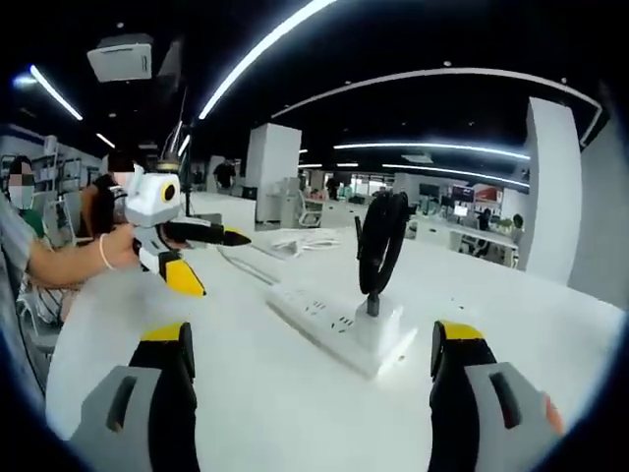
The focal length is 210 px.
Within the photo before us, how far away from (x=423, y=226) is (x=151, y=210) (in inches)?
91.45

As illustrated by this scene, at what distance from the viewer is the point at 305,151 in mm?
5036

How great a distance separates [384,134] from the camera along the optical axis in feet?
13.350

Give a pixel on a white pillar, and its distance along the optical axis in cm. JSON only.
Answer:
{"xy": [267, 168], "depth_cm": 424.5}

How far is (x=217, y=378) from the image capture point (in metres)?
0.148

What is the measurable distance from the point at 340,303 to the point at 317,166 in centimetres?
508.1

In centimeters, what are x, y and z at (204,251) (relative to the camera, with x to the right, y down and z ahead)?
(-28.8, 4.2, 50.1)

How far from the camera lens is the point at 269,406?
0.130 m

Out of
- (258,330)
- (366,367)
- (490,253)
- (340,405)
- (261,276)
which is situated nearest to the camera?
(340,405)

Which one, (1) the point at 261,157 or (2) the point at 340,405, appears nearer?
(2) the point at 340,405

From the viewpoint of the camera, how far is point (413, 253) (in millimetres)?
718

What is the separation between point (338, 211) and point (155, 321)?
2.810 meters

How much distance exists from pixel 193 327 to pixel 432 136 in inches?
188.01

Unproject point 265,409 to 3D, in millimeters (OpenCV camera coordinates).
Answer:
(-39, 146, 125)

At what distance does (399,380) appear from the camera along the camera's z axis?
168mm

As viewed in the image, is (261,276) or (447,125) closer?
(261,276)

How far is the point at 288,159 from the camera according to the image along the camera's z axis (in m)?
4.495

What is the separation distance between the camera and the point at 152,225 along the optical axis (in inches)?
8.79

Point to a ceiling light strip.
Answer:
(257, 47)
